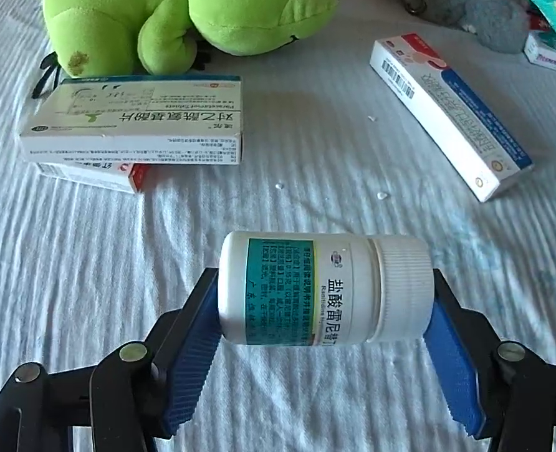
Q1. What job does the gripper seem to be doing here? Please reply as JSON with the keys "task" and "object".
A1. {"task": "picking up or putting down", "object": "medicine bottle"}

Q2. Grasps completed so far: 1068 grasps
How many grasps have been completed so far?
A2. 1068 grasps

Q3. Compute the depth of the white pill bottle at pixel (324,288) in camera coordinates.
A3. 9.6 cm.

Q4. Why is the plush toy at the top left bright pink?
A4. The plush toy at the top left is actually bright green, not pink.

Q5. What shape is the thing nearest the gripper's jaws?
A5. It is a cylinder lying on its side.

